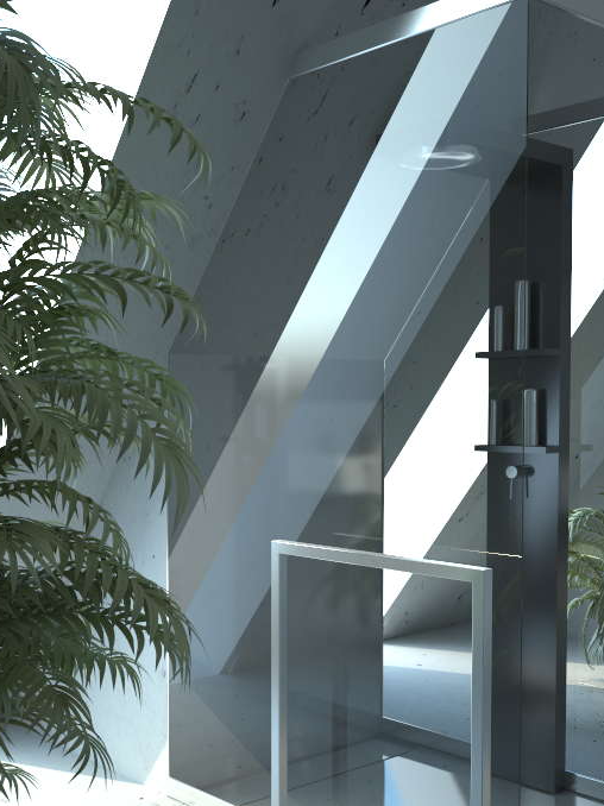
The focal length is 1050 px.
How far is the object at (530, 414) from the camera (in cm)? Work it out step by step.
Endpoints: (531, 388), (531, 446)
Actual size ≈ 17.8 cm
Size in pixels = 446 − 388 = 58 px
Depth = focal length × actual size / size in pixels = 1050 × 17.8 / 58 = 322.2 cm
